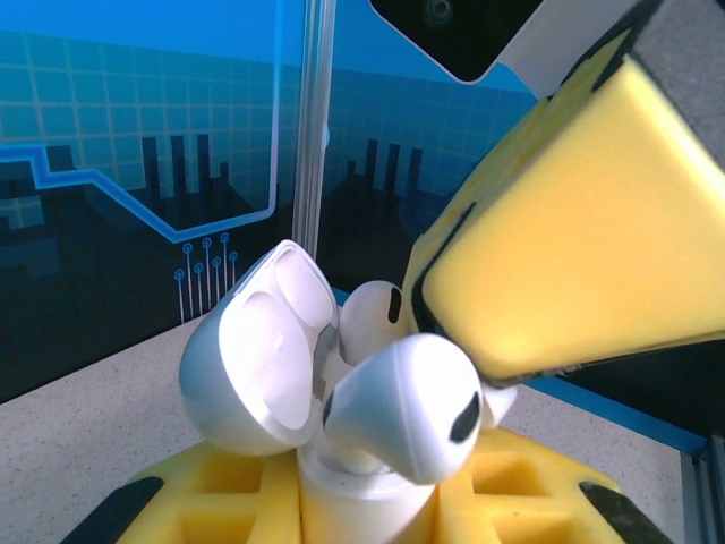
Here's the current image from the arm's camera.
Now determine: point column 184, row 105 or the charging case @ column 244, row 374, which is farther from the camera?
point column 184, row 105
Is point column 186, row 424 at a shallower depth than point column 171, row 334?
yes
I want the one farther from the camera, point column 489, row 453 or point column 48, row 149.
point column 48, row 149
